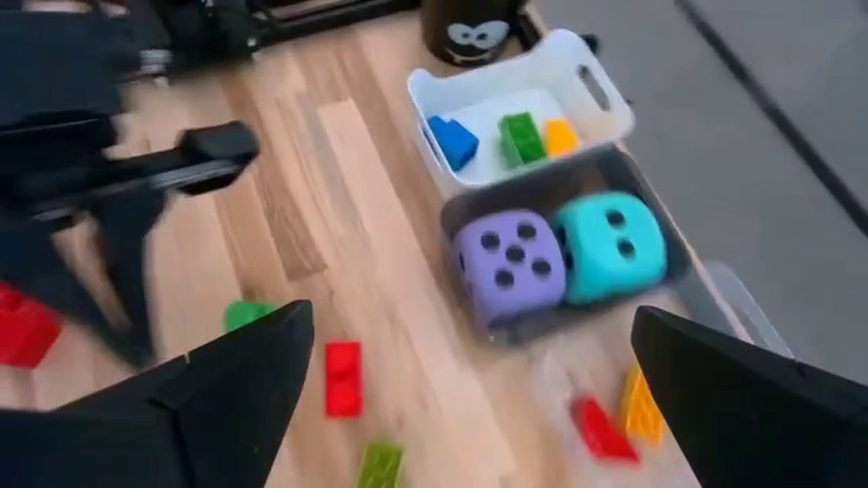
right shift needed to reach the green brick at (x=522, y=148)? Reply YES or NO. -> YES
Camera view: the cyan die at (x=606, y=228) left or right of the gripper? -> I'm going with right.
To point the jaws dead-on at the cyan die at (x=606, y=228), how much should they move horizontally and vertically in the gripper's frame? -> To center the cyan die at (x=606, y=228) on the tool axis, the gripper moves 13.6 centimeters to the right and 6.2 centimeters down.
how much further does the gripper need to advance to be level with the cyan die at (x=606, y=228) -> I'd say 26.1 centimeters.
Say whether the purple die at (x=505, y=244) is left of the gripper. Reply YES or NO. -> NO
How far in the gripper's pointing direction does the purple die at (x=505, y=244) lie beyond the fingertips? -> Roughly 24.4 centimeters ahead of the tips.
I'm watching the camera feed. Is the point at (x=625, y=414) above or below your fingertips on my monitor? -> The point at (x=625, y=414) appears below the fingertips in the 2D image.
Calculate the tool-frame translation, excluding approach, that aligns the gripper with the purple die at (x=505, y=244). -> Shift 4.6 centimeters to the right and 7.0 centimeters down.
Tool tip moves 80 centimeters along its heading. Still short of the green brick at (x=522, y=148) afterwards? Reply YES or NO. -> NO
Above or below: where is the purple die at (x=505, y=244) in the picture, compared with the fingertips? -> In the picture, the purple die at (x=505, y=244) is above the fingertips.
